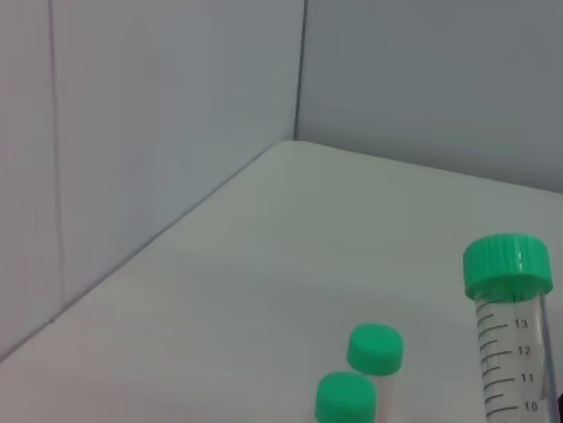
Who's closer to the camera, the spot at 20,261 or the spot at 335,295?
spot at 20,261

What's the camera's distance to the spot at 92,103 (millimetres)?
489

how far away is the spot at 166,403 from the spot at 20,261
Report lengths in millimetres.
108

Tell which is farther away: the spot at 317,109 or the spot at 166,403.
spot at 317,109

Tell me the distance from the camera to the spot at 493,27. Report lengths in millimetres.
721

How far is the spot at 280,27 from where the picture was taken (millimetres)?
727

